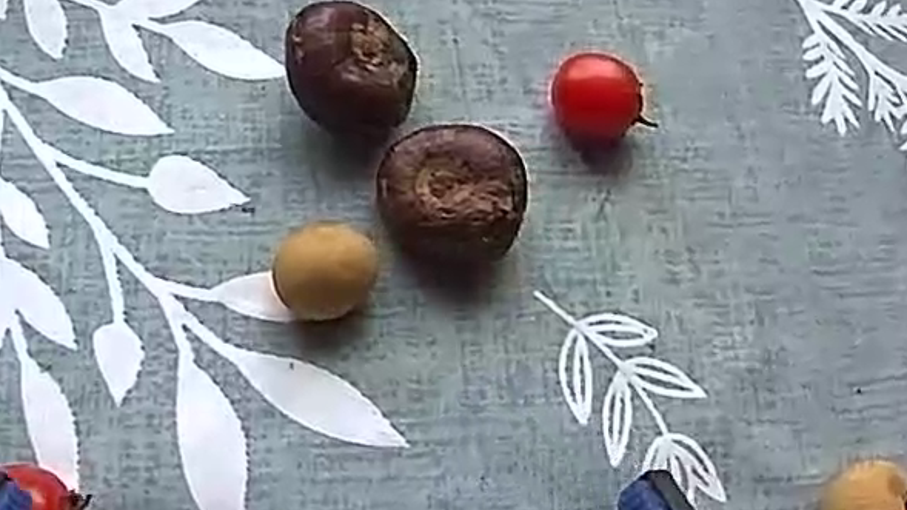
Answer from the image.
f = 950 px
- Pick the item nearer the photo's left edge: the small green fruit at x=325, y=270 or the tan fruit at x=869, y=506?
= the small green fruit
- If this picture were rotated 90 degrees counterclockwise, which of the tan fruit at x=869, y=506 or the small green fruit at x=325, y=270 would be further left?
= the small green fruit
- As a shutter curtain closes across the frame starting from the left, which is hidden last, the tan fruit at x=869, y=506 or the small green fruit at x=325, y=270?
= the tan fruit
